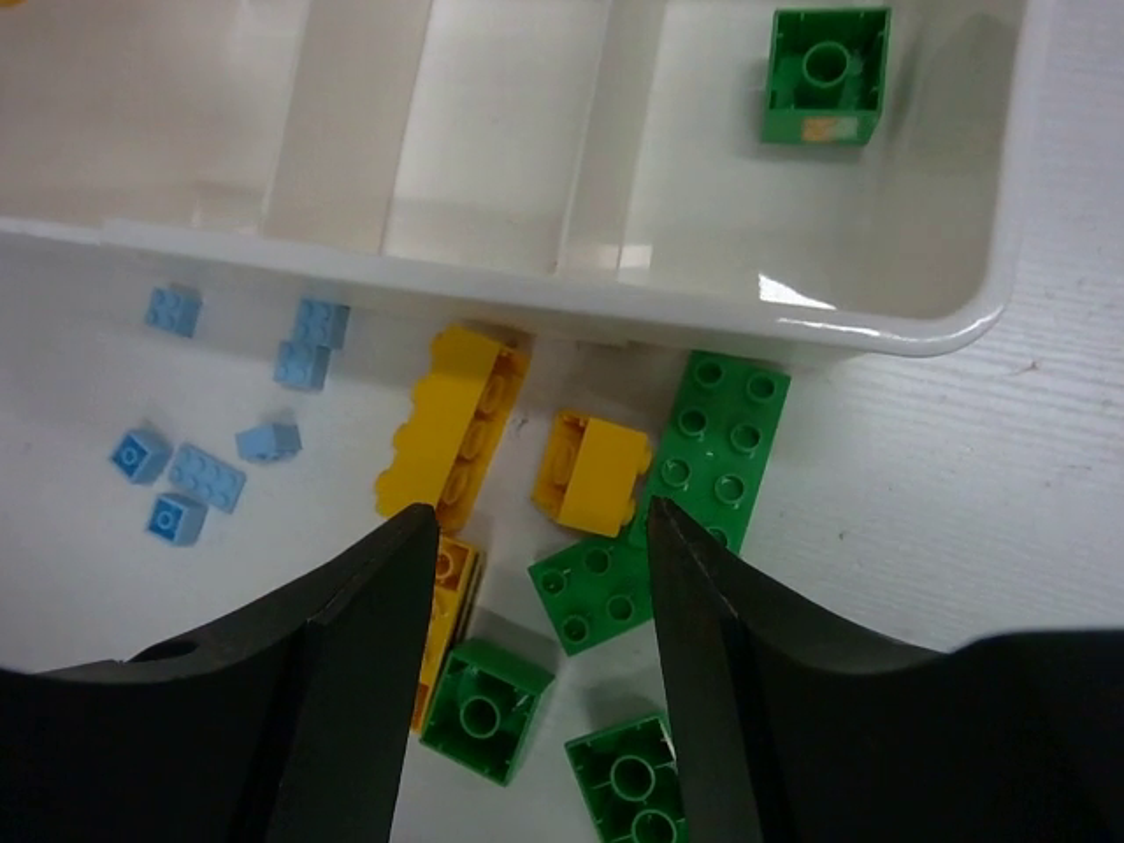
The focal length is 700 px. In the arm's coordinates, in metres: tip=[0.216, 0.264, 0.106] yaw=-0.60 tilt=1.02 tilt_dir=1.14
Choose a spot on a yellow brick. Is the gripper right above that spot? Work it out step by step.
Yellow brick: at (594, 461)
Where the gripper would land: (595, 515)
Error right in the image ~ 0.001 m
Error up in the image ~ 0.015 m
Image right, in the arm's axes = (cos(yaw), sin(yaw)) = (cos(-0.60), sin(-0.60)) = (0.825, -0.565)
Image up, in the arm's axes = (-sin(yaw), cos(yaw)) = (0.565, 0.825)
Move = error right * image right + error up * image up = 0.001 * (0.825, -0.565) + 0.015 * (0.565, 0.825) = (0.009, 0.012) m
Target = tip + move = (0.216, 0.264) + (0.009, 0.012) = (0.225, 0.276) m
Length of the move = sqrt(0.009**2 + 0.012**2) = 0.015 m
Lined up (within 0.02 m)? 0.015 < 0.02, so yes
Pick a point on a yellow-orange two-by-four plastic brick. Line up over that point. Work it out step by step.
Yellow-orange two-by-four plastic brick: at (459, 561)
Where the gripper would land: (595, 515)
Error right in the image ~ -0.049 m
Error up in the image ~ -0.014 m
Image right, in the arm's axes = (cos(yaw), sin(yaw)) = (cos(-0.60), sin(-0.60)) = (0.825, -0.565)
Image up, in the arm's axes = (-sin(yaw), cos(yaw)) = (0.565, 0.825)
Move = error right * image right + error up * image up = -0.049 * (0.825, -0.565) + (-0.014) * (0.565, 0.825) = (-0.048, 0.016) m
Target = tip + move = (0.216, 0.264) + (-0.048, 0.016) = (0.168, 0.280) m
Length of the move = sqrt((-0.048)**2 + 0.016**2) = 0.051 m
Lined up before the move (within 0.02 m)? 0.051 >= 0.02, so no
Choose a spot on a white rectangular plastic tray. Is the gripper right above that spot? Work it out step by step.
White rectangular plastic tray: at (545, 165)
Where the gripper would land: (595, 515)
Error right in the image ~ -0.021 m
Error up in the image ~ 0.119 m
Image right, in the arm's axes = (cos(yaw), sin(yaw)) = (cos(-0.60), sin(-0.60)) = (0.825, -0.565)
Image up, in the arm's axes = (-sin(yaw), cos(yaw)) = (0.565, 0.825)
Move = error right * image right + error up * image up = -0.021 * (0.825, -0.565) + 0.119 * (0.565, 0.825) = (0.050, 0.110) m
Target = tip + move = (0.216, 0.264) + (0.050, 0.110) = (0.266, 0.374) m
Length of the move = sqrt(0.050**2 + 0.110**2) = 0.121 m
Lined up (within 0.02 m)? 0.121 >= 0.02, so no
